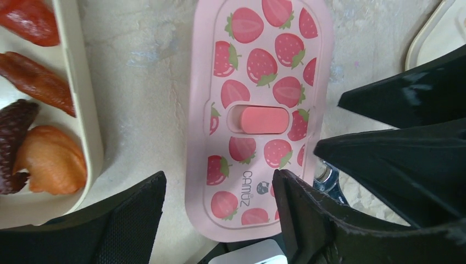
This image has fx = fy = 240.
[request] tool tip to the strawberry-print box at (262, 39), distance please
[reply] 3.6 inches away.
[request] What's the depth to the food at (33, 79)?
[reply] 5.8 inches or so.
[request] If you want to line up with the food at (33, 79), is it a left or a right move?
[reply] Left, no doubt.
